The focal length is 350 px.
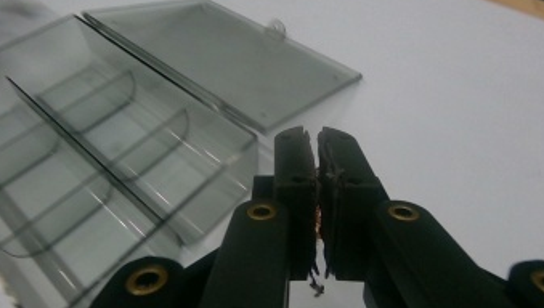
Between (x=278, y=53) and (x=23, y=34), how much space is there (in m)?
0.231

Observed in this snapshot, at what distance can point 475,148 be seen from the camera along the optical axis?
0.774 feet

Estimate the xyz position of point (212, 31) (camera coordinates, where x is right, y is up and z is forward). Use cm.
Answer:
(-5.4, 11.2, 31.6)

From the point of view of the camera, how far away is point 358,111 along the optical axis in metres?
0.256

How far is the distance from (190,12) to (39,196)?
0.214 meters

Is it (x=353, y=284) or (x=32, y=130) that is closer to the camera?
(x=353, y=284)

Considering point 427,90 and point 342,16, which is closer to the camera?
point 427,90

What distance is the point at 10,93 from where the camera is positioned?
247mm

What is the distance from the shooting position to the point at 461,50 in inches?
11.87

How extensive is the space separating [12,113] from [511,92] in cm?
37.8

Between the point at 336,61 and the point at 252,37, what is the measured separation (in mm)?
78

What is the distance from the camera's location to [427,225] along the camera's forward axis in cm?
6.6

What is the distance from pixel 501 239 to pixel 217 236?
0.161 metres

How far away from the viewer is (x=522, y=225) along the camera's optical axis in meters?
0.202

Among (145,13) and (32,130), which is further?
(145,13)

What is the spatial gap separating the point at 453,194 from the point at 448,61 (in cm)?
13.6

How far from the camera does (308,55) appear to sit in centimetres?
29.5

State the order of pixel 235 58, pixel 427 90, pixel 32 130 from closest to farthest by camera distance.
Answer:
pixel 32 130 → pixel 427 90 → pixel 235 58

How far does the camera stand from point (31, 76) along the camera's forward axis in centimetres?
25.2

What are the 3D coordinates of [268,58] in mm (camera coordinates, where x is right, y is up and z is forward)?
(-3, 81, 292)

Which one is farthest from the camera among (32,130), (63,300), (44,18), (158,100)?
(44,18)

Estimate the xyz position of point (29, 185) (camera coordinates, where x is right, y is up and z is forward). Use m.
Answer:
(-0.148, -0.019, 0.215)

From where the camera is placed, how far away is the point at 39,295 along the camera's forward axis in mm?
175
